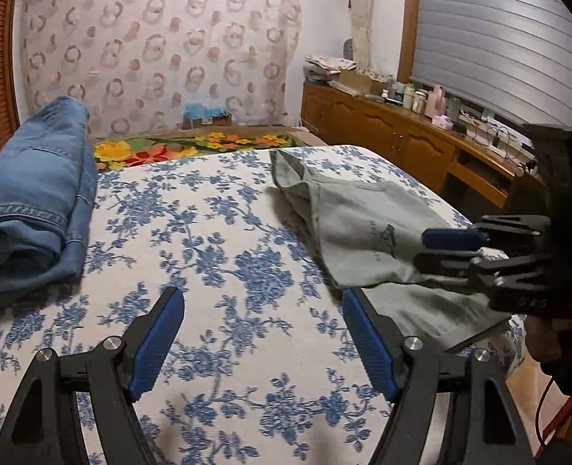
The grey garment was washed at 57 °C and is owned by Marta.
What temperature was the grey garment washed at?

57 °C

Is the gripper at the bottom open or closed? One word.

Open

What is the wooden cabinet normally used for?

Storing things

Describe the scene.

A gripper with two blue-lined fingers reaches over a surface covered in white cloth with a blue floral pattern. A grey garment lies crumpled on the right near another black gripper, and folded blue denim sits on the left. Behind them are a patterned curtain, a bright floral cloth and a wooden cabinet with assorted items on top.

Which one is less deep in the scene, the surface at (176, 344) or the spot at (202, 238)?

The surface at (176, 344) is nearer the lens.

